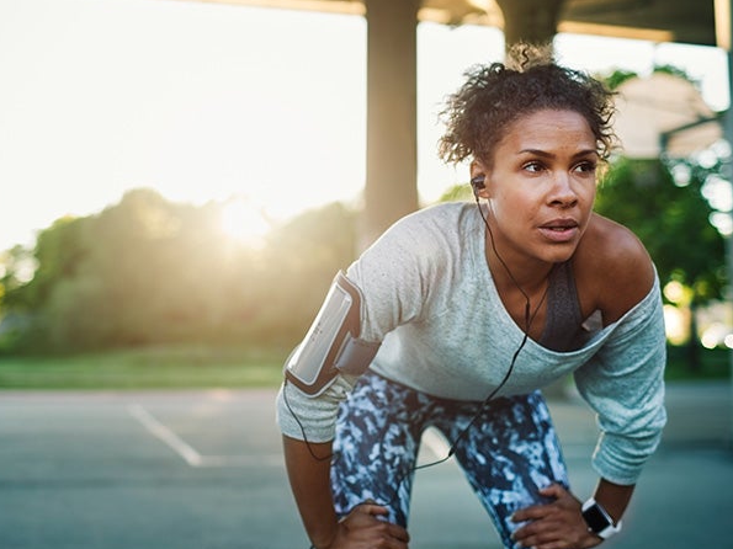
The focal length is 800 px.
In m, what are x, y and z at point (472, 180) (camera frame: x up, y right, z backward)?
(0.23, 0.26, -1.95)

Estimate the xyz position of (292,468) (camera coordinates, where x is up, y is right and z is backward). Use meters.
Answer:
(-0.45, -0.17, -1.83)

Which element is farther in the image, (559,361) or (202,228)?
(202,228)

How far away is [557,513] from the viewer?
80.9 inches

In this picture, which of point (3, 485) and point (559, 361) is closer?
point (559, 361)

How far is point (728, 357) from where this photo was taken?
3639 cm

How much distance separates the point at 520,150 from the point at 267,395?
14720 mm

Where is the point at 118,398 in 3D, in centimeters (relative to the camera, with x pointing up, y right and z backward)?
(-232, -464, -1500)

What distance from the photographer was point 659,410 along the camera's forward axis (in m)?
2.06

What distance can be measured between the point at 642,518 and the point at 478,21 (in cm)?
858

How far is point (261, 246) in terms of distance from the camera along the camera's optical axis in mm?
39821

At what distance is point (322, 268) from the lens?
39.2m

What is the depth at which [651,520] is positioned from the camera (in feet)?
15.1

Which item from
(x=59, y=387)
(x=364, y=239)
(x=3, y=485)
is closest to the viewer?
(x=3, y=485)

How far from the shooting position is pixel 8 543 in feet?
13.5

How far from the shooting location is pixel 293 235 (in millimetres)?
40676

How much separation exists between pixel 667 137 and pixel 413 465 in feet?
42.4

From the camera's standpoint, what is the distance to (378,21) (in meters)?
9.81

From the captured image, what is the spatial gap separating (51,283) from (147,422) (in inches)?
1760

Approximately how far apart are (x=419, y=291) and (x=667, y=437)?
24.0 feet

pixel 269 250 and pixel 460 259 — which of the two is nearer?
pixel 460 259

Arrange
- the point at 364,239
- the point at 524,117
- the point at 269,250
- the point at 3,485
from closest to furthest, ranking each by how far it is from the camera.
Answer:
the point at 524,117 < the point at 3,485 < the point at 364,239 < the point at 269,250

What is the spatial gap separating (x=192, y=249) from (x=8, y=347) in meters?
11.7
